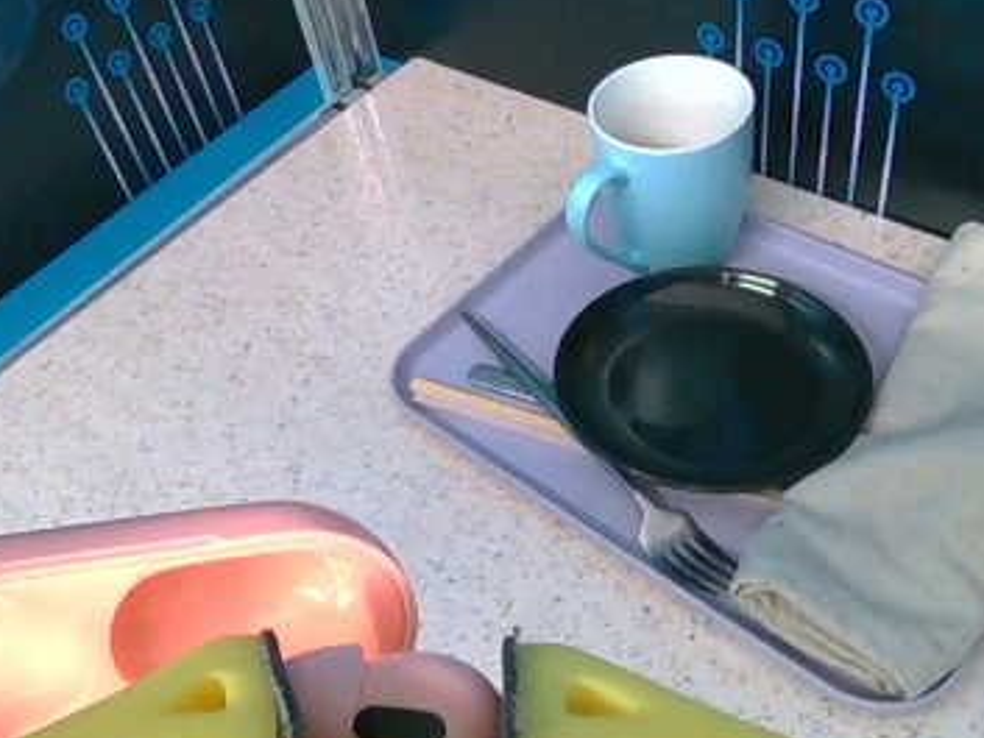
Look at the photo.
Cropping in from just one edge, from which edge, top or bottom, would the tiny salmon-pink stemmed earbud near (x=397, y=728) survive longer than the light-blue mug? Answer: Top
Which of the tiny salmon-pink stemmed earbud near (x=397, y=728) or the light-blue mug could the wrist camera touch with a longer straight move? Answer: The light-blue mug
If a vertical line is drawn on the image halfway between the tiny salmon-pink stemmed earbud near (x=397, y=728) and the light-blue mug, is the light-blue mug to its left or right? Answer: Right
In a left-to-right mirrored copy of this picture, which half holds the light-blue mug: right or left? Answer: Left
If the photo were rotated 90 degrees clockwise, which would be further right: the light-blue mug or the tiny salmon-pink stemmed earbud near (x=397, y=728)? Answer: The light-blue mug
